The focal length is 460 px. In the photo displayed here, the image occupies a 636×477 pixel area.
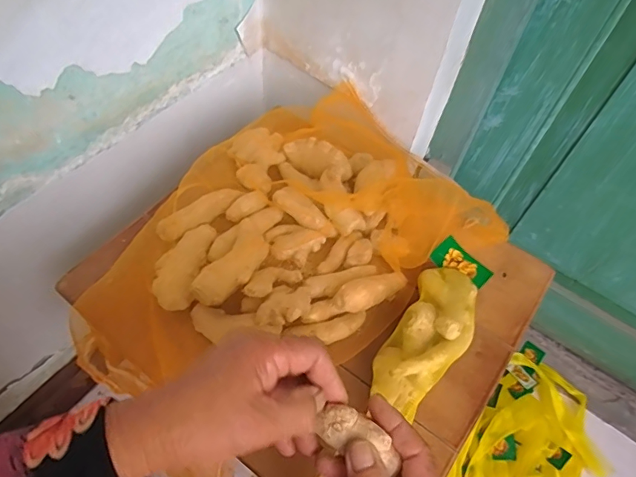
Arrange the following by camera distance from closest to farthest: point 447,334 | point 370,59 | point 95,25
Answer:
point 447,334 < point 95,25 < point 370,59

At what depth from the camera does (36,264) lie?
0.554 m

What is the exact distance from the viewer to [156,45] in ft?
1.665

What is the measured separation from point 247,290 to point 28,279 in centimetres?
31.9

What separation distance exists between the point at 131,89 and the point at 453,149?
0.449 m

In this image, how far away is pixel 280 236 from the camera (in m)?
0.484

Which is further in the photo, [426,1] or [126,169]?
[126,169]

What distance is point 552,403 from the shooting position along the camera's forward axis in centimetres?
78.0

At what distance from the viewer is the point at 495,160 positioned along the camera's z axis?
2.272 ft

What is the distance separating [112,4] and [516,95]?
1.601 ft

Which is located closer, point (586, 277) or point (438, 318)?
point (438, 318)

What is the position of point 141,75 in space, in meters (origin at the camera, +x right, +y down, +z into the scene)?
(-0.197, -0.182, 0.512)

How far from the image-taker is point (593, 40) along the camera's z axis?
1.673 feet

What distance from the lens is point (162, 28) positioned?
1.647 ft

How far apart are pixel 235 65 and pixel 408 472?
54.7 cm

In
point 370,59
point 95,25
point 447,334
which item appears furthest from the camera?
point 370,59

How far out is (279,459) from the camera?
38.0 cm

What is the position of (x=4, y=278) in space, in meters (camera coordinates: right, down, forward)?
(-0.358, 0.046, 0.525)

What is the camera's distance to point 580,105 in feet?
1.868

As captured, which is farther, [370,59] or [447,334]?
[370,59]

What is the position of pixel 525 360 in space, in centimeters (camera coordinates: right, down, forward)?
(37.3, 21.9, 82.7)

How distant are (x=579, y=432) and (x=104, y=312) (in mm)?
764

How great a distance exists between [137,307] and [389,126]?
14.83 inches
